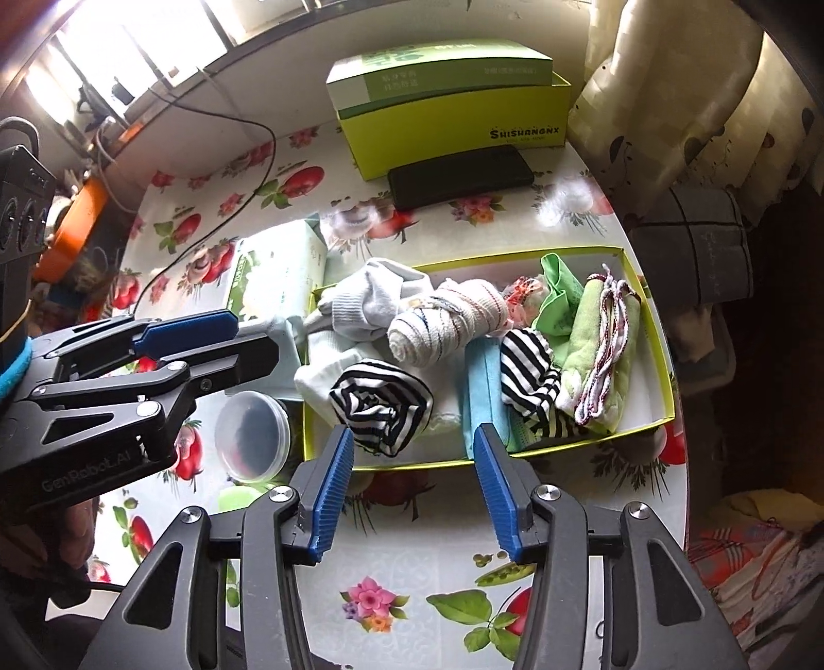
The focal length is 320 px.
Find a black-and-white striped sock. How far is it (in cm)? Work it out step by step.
Position in the image: (384, 403)
Edges: (346, 369), (413, 436)
Size in the image = √((413 - 346)² + (436 - 369)²) = 95 px
Actual size ≈ 6.4 cm
Depth = focal length · actual size / size in the image = 320 · 6.4 / 95 = 21.6 cm
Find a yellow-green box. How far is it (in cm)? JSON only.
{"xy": [528, 117], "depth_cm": 28.3}
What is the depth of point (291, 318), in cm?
23.9
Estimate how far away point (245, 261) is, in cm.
26.3
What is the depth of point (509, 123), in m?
0.294
